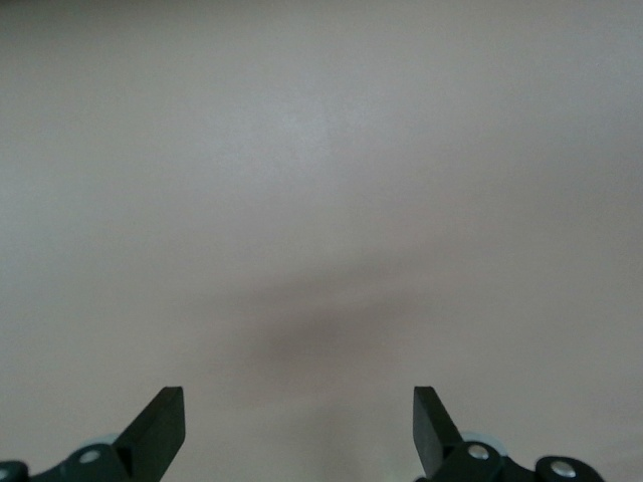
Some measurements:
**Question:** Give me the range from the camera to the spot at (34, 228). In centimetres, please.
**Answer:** I'd estimate 58.5 cm.

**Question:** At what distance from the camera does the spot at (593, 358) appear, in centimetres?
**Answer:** Depth: 64.0 cm.

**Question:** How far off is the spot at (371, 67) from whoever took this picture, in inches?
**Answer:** Somewhere near 22.0 in.

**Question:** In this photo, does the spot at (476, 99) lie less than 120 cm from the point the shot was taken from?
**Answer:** Yes

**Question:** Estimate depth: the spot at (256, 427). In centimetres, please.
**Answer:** I'd say 64.6 cm.

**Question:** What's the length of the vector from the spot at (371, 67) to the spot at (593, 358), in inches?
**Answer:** They're about 23.2 in apart.

